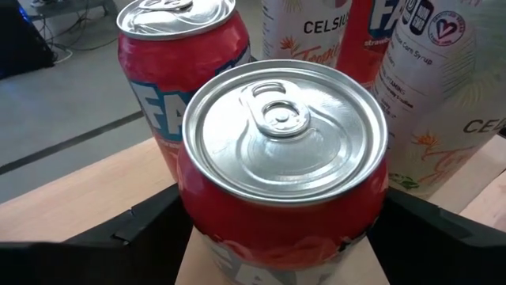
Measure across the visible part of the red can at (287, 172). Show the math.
Actual span ≈ 6.2 cm
Edges: (179, 172), (386, 172)
Apparent span = 386 − 179 = 207 px
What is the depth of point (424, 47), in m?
0.092
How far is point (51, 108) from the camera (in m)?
1.825
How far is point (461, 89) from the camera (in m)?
0.091
